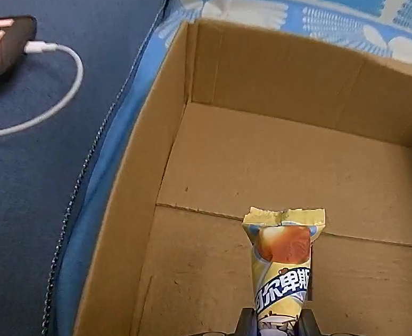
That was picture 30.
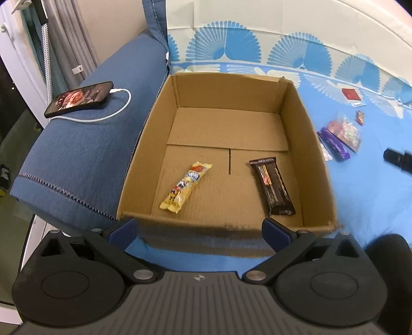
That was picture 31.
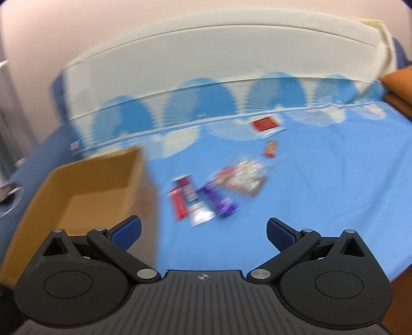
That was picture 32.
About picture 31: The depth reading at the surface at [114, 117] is 330 mm.
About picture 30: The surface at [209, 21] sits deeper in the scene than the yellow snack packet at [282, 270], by 197 mm.
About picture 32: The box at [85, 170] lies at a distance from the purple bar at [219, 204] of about 347 mm.
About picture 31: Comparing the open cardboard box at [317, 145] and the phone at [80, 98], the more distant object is the phone.
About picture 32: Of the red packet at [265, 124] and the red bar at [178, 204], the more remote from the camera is the red packet.
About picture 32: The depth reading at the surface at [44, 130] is 830 mm.
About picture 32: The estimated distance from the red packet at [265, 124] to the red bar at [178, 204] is 409 mm.
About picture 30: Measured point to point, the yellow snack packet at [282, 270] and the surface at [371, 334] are 182 mm apart.
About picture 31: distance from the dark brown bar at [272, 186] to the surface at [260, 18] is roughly 582 mm
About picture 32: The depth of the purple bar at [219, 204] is 384 mm.
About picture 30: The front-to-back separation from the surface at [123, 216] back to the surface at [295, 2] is 351 mm.
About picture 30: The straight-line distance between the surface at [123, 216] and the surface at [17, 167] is 82 mm.
